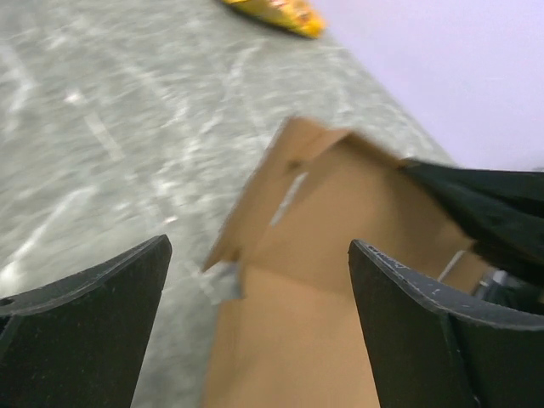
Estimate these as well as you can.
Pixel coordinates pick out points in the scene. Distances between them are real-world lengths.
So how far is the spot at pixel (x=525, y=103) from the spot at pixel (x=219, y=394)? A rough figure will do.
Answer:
70 centimetres
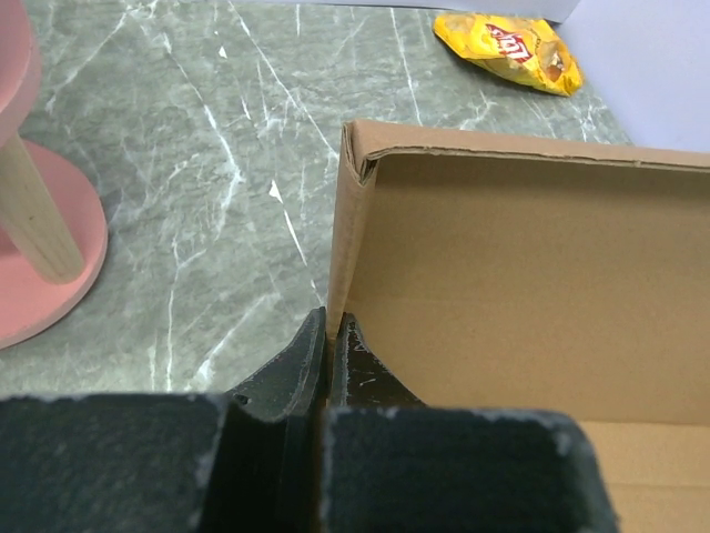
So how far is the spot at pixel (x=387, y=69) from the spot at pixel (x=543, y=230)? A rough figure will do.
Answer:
49 centimetres
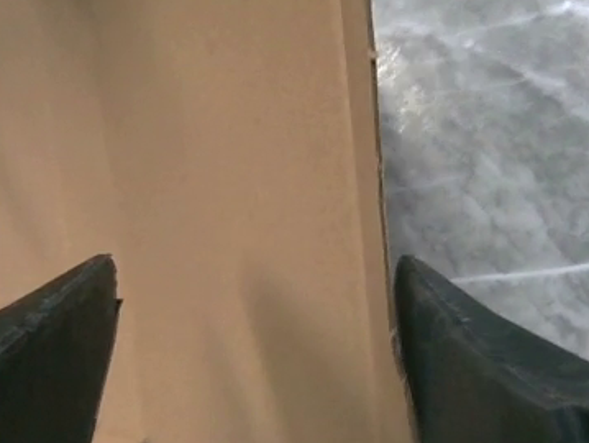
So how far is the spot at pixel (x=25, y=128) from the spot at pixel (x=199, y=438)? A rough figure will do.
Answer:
14 centimetres
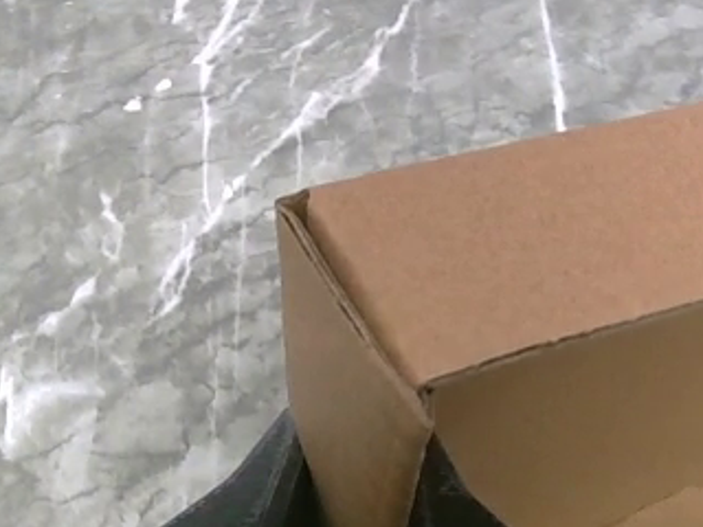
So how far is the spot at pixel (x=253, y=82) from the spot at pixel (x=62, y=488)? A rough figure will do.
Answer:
12 centimetres
